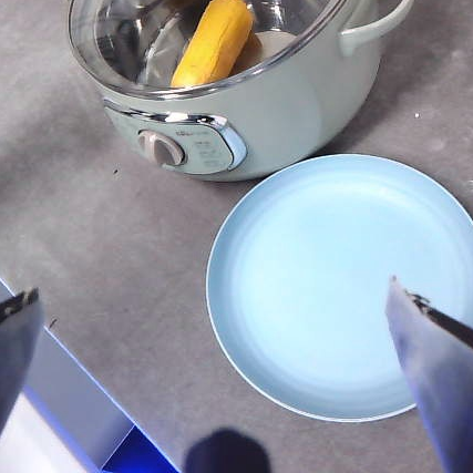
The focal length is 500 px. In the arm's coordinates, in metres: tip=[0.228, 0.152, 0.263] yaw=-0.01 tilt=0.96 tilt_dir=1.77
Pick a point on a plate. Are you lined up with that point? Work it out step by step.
Plate: pixel (307, 252)
Going straight down, the gripper lands at: (318, 433)
Gap right in the picture ≈ 0.006 m (as if seen from straight overhead; perspective puts the point's pixel left of the landing spot)
Gap up in the picture ≈ 0.130 m
Picture right, in the arm's axes = (cos(yaw), sin(yaw)) = (cos(-0.01), sin(-0.01)) = (1.000, -0.010)
Picture up, in the arm's axes = (-sin(yaw), cos(yaw)) = (0.010, 1.000)
Move = gap right × picture right + gap up × picture up = 0.006 × (1.000, -0.010) + 0.130 × (0.010, 1.000) = (0.007, 0.130) m
Goal = tip + move = (0.228, 0.152) + (0.007, 0.130) = (0.235, 0.282) m
Distance to move = √(0.007² + 0.130²) = 0.130 m
Lined up (within 0.02 m)? 0.130 ≥ 0.02, so no
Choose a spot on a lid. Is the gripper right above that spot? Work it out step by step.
Lid: pixel (130, 34)
Going straight down, the gripper lands at: (318, 433)
Gap right in the picture ≈ -0.130 m
Gap up in the picture ≈ 0.329 m
Picture right, in the arm's axes = (cos(yaw), sin(yaw)) = (cos(-0.01), sin(-0.01)) = (1.000, -0.010)
Picture up, in the arm's axes = (-sin(yaw), cos(yaw)) = (0.010, 1.000)
Move = gap right × picture right + gap up × picture up = -0.130 × (1.000, -0.010) + 0.329 × (0.010, 1.000) = (-0.127, 0.330) m
Goal = tip + move = (0.228, 0.152) + (-0.127, 0.330) = (0.101, 0.482) m
Distance to move = √((-0.127)² + 0.330²) = 0.354 m
Lined up (within 0.02 m)? 0.354 ≥ 0.02, so no
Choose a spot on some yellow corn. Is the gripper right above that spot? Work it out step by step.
Yellow corn: pixel (222, 34)
Going straight down, the gripper lands at: (318, 433)
Gap right in the picture ≈ -0.041 m
Gap up in the picture ≈ 0.299 m
Picture right, in the arm's axes = (cos(yaw), sin(yaw)) = (cos(-0.01), sin(-0.01)) = (1.000, -0.010)
Picture up, in the arm's axes = (-sin(yaw), cos(yaw)) = (0.010, 1.000)
Move = gap right × picture right + gap up × picture up = -0.041 × (1.000, -0.010) + 0.299 × (0.010, 1.000) = (-0.038, 0.299) m
Goal = tip + move = (0.228, 0.152) + (-0.038, 0.299) = (0.190, 0.451) m
Distance to move = √((-0.038)² + 0.299²) = 0.301 m
Lined up (within 0.02 m)? 0.301 ≥ 0.02, so no
